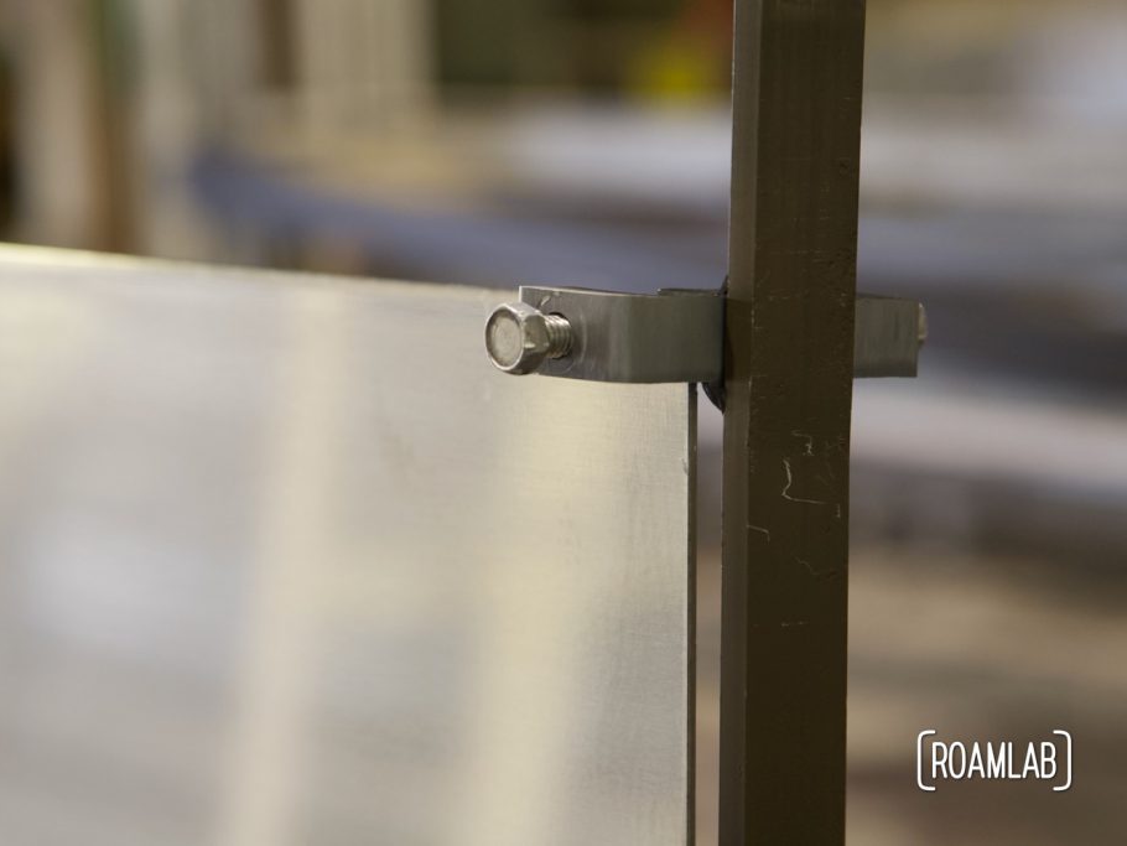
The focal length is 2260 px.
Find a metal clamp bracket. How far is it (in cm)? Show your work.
Location: (666, 335)
Edges: (484, 335), (922, 335)
Size in the image = 922 - 484 = 438 px
Real size ~ 7.4 cm
Depth = focal length * real size / size in the image = 2260 * 7.4 / 438 = 38.2 cm
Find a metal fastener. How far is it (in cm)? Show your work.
Location: (525, 337)
Edges: (484, 337), (572, 337)
Size in the image = 572 - 484 = 88 px
Real size ~ 1.5 cm
Depth = focal length * real size / size in the image = 2260 * 1.5 / 88 = 38.5 cm
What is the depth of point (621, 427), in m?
0.394
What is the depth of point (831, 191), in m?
0.385
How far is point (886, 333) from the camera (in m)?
0.400
